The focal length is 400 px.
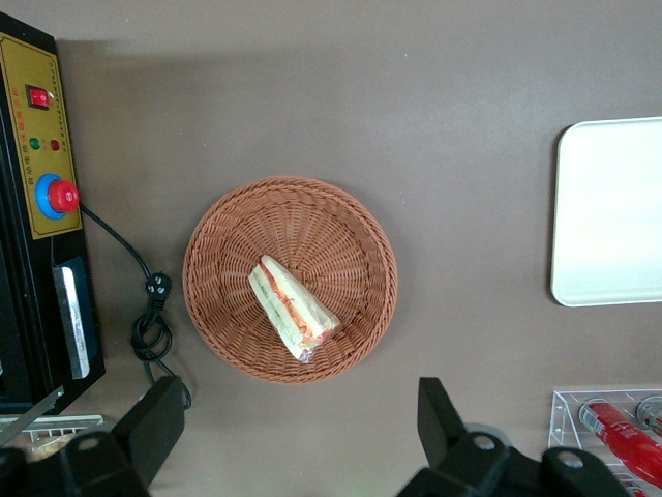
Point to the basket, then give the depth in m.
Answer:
(351, 223), 0.550 m

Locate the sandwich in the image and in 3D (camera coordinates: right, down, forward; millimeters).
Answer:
(293, 308), at (-51, 68, 506)

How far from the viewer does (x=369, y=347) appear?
1.835 ft

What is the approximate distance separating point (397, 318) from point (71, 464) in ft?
1.78

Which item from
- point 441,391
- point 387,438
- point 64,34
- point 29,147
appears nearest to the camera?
point 441,391

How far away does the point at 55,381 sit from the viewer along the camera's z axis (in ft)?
1.65

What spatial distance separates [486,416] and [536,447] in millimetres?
104

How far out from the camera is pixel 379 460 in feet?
2.18

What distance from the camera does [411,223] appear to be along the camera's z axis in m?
0.58

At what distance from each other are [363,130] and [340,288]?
22.4cm

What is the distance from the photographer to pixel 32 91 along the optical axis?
19.11 inches

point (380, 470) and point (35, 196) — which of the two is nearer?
point (35, 196)

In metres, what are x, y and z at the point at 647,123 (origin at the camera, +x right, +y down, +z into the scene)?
(0.427, -0.178, 0.545)

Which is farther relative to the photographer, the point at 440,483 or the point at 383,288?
the point at 383,288

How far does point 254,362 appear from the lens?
22.81 inches

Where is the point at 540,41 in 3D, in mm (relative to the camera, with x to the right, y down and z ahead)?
(274, -281, 528)

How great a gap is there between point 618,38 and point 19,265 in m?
0.80

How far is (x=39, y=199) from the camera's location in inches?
19.17

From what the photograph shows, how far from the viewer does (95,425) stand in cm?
64.7
